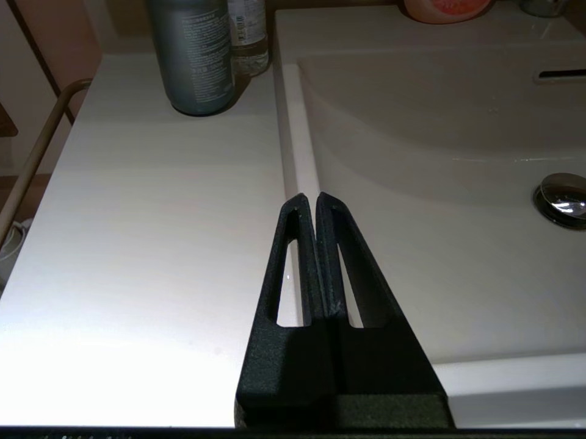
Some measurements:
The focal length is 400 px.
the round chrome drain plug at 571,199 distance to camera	419 mm.
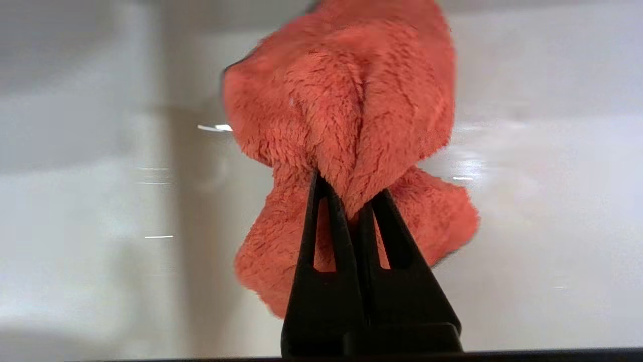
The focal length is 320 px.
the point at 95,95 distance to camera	254 mm.
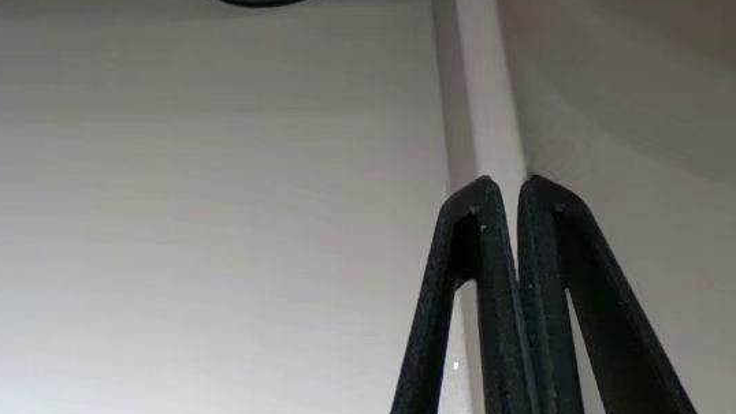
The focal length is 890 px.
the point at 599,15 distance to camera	439 mm.
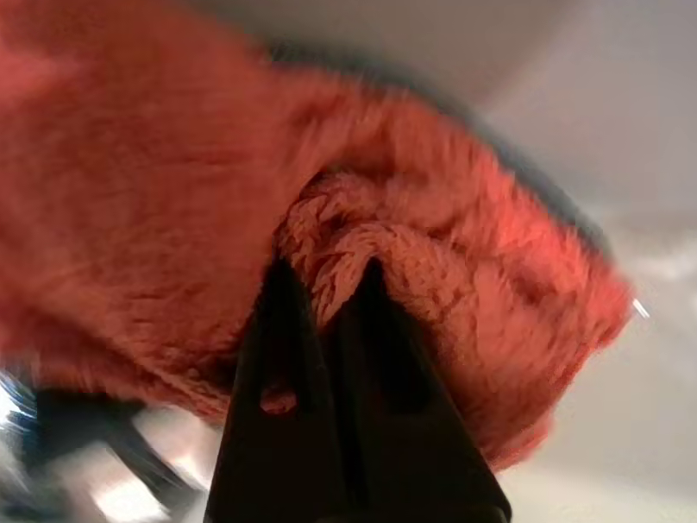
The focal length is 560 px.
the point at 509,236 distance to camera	110 mm.
